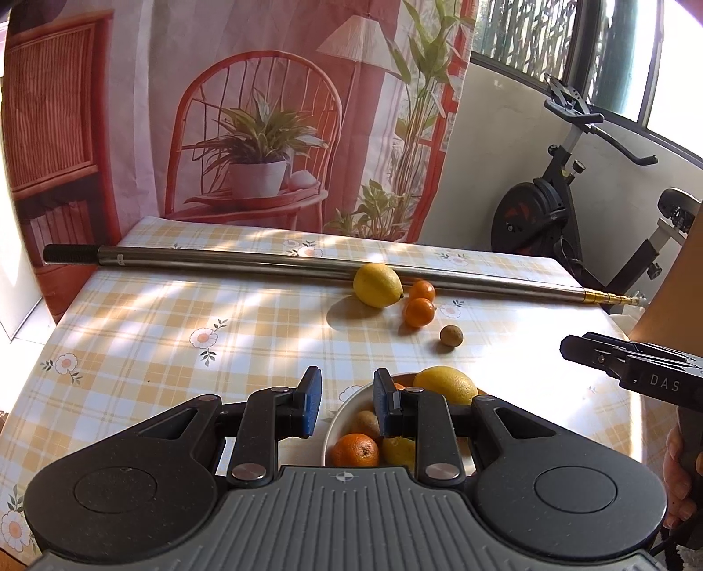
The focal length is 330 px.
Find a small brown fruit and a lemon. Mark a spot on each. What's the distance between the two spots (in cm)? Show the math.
Small brown fruit: pixel (450, 336), depth ≈ 38.0 cm
Lemon: pixel (377, 284), depth ≈ 39.8 cm
Offset in the image plane ≈ 10.7 cm
Depth offset = 39.8 - 38.0 = 1.8 cm
Straight-line distance = √(offset in the image plane² + depth offset²) = √(10.7² + 1.8²) = 10.9 cm
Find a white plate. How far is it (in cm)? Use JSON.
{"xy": [360, 401], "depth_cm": 27.6}
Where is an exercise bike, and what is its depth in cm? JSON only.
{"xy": [535, 217], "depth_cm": 120.1}
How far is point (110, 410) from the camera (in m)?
0.236
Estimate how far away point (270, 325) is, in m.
0.370
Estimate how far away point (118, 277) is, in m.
0.383
